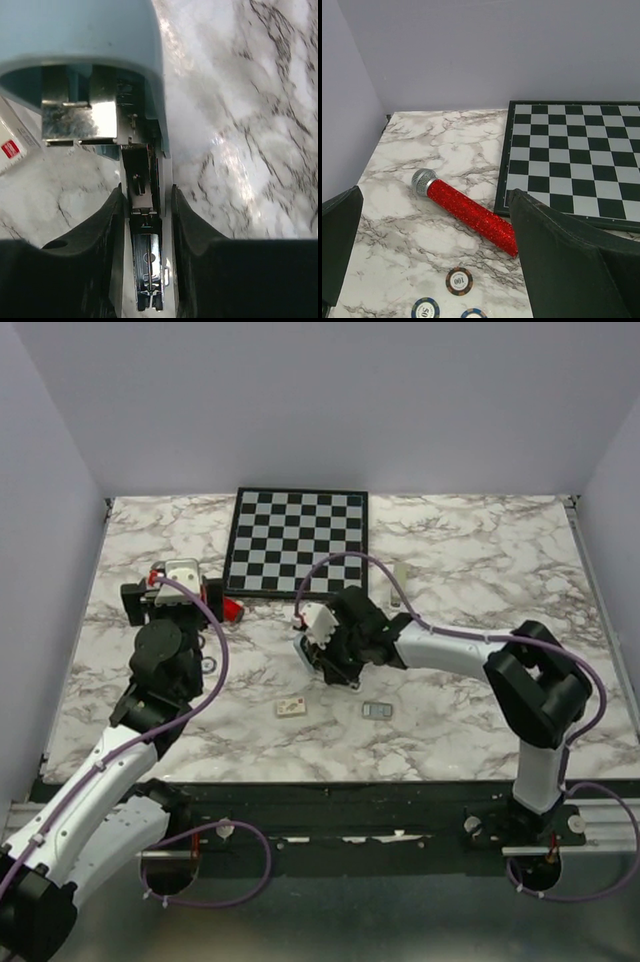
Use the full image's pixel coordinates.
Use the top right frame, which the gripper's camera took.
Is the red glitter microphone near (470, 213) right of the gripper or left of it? right
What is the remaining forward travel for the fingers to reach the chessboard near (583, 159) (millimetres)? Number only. 222
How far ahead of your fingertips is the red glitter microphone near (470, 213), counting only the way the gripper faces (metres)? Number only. 0.122
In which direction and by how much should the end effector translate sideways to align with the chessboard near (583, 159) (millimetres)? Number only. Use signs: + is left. -255
